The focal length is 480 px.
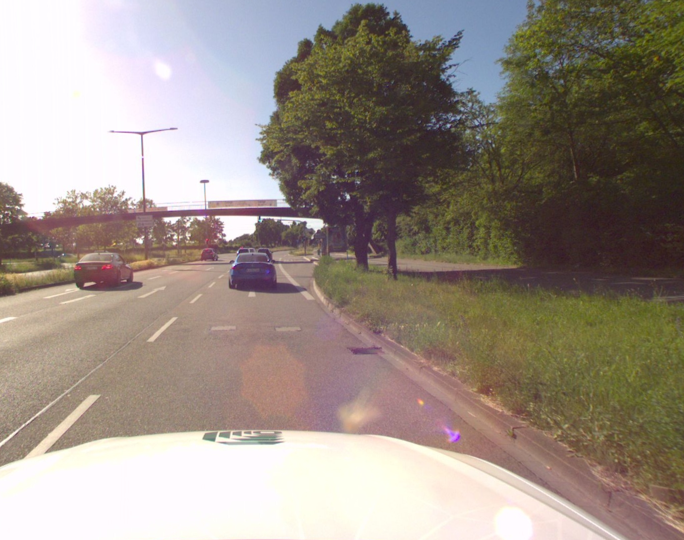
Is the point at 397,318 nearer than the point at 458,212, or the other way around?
the point at 397,318

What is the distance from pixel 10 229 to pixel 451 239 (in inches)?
1985

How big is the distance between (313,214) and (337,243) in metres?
13.0

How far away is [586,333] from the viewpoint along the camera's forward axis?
7353mm

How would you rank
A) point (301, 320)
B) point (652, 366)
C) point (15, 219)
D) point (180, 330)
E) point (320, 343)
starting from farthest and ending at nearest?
point (15, 219)
point (301, 320)
point (180, 330)
point (320, 343)
point (652, 366)

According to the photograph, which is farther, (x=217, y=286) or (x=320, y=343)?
(x=217, y=286)

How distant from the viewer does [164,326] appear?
936 cm

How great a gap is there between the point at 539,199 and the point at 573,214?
293 centimetres

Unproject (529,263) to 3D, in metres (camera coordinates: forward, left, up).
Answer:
(24.12, -7.89, 0.34)

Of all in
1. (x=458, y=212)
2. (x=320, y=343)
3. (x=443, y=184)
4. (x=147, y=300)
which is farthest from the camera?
(x=458, y=212)

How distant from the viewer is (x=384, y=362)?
705 centimetres

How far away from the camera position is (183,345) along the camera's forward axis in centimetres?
769

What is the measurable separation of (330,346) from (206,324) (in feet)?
10.4

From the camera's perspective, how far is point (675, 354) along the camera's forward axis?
610 cm

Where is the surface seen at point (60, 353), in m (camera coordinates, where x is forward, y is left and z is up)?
(6.71, 4.30, -1.29)

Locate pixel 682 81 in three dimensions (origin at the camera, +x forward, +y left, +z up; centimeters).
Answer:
(582, -337, 194)

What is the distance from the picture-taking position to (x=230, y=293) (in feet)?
56.4

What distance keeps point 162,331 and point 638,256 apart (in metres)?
16.5

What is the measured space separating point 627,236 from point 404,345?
1442 cm

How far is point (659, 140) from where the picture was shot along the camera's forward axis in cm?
2500

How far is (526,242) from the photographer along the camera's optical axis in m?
25.4

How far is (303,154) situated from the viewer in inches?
828

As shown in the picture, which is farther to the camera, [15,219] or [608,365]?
[15,219]
